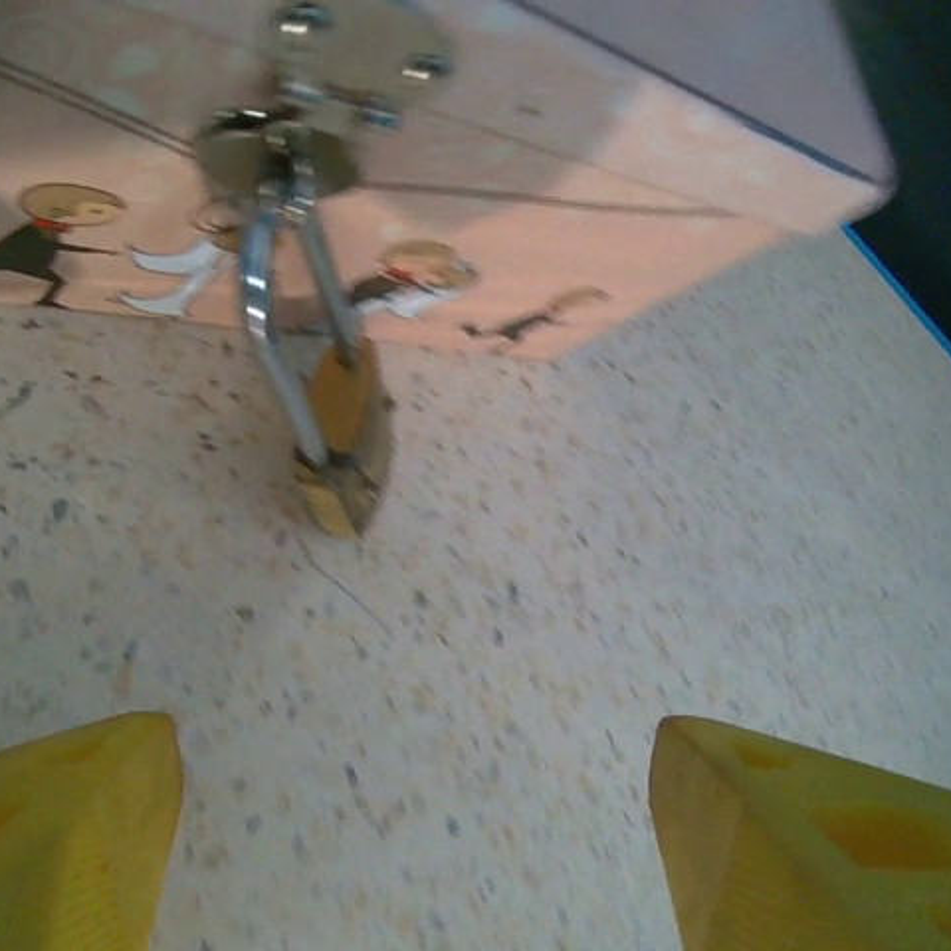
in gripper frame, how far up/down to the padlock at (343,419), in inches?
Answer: up 0.8
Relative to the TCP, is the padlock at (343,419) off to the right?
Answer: No.
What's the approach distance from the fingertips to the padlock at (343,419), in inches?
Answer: 2.2
